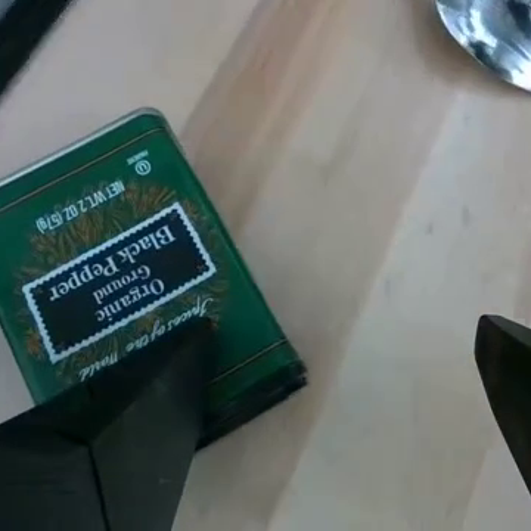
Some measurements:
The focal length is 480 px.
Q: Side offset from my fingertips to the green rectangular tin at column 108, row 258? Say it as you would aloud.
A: left by two inches
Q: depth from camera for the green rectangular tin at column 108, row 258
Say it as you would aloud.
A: four inches
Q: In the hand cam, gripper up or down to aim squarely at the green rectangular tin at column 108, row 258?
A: up
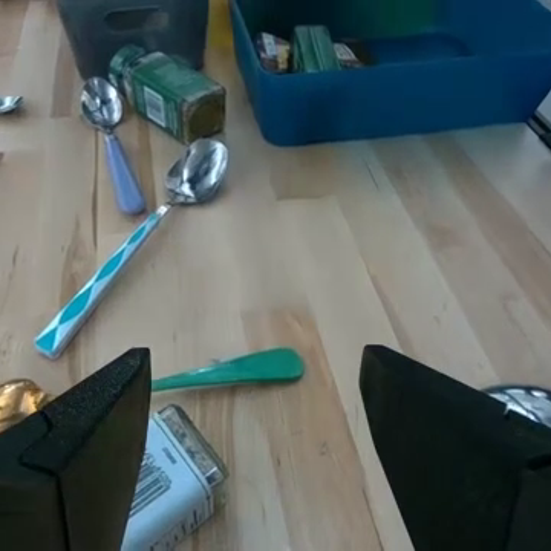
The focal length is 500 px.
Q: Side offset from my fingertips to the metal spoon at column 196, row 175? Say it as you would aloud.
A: left by one inch
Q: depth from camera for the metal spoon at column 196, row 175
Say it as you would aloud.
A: fourteen inches
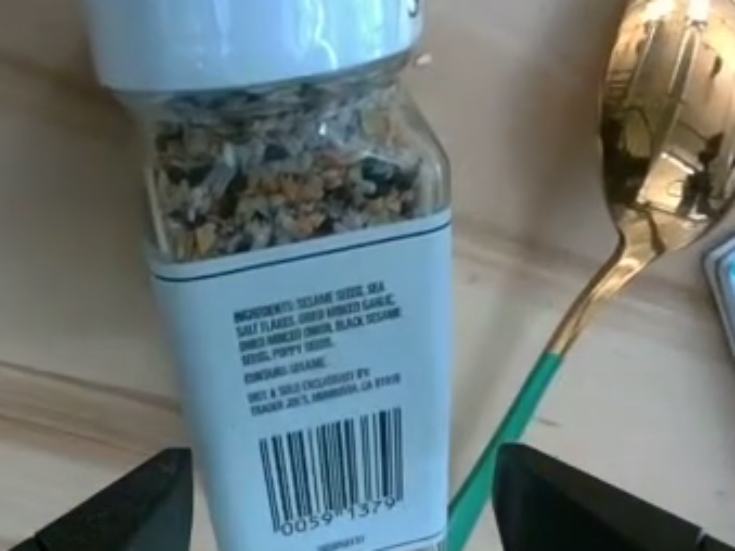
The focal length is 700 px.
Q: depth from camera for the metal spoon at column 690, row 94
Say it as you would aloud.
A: five inches
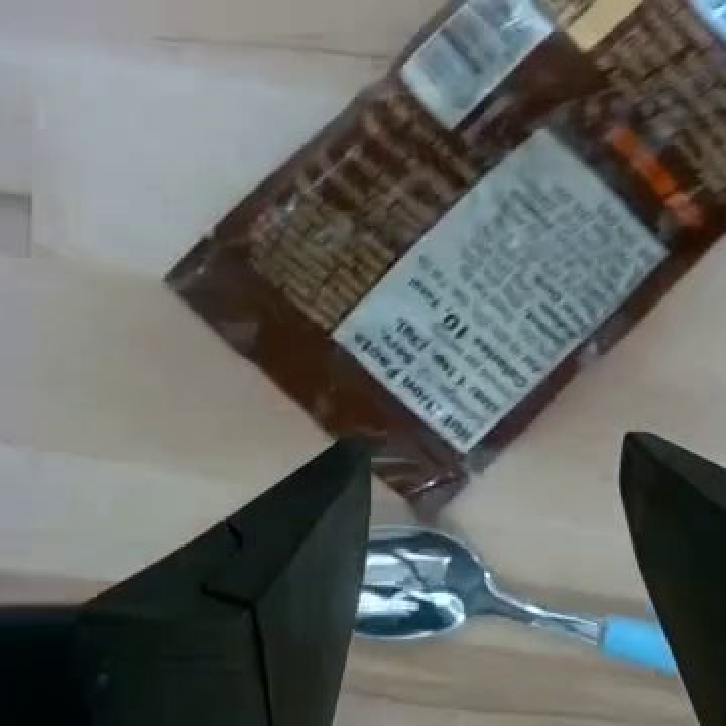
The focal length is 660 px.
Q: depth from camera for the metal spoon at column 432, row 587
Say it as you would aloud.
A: six inches
